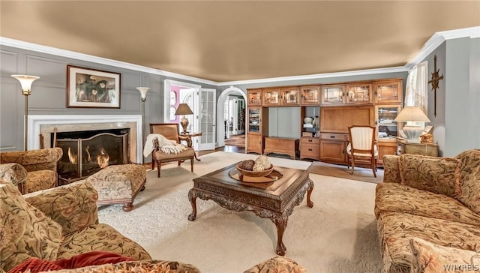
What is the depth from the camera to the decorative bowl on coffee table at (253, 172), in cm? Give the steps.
Opposite edges: (236, 168), (273, 169)
Physical span across the line of sight: about 38.6 cm
Span in the image = sqrt((273 - 236)^2 + (169 - 168)^2) = 37 px
Focal length: about 220 px
Distance from the camera = focal length * physical span / span in the image = 220 * 38.6 / 37 = 229.5 cm
